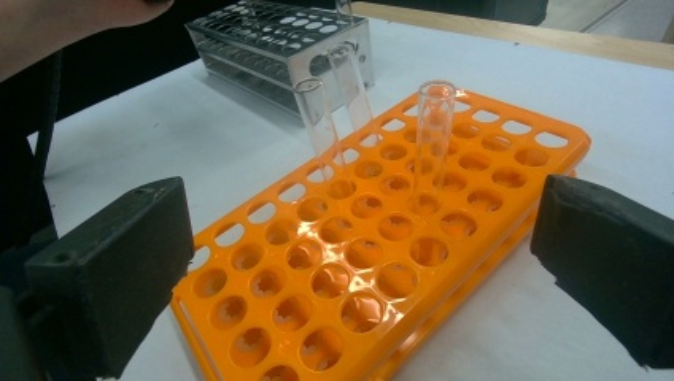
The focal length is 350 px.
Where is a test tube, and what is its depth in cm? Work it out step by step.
Pixel: (434, 110)
Endpoints: (416, 146), (447, 148)
Size in pixels = √((447 - 416)² + (148 - 146)²) = 31 px
Actual size ≈ 1.4 cm
Distance from the camera = focal length · actual size / size in pixels = 350 · 1.4 / 31 = 15.8 cm
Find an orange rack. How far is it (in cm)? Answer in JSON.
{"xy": [333, 278], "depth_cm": 17.0}
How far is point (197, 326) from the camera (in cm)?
16.1
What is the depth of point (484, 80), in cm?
35.9
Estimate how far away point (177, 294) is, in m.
0.176
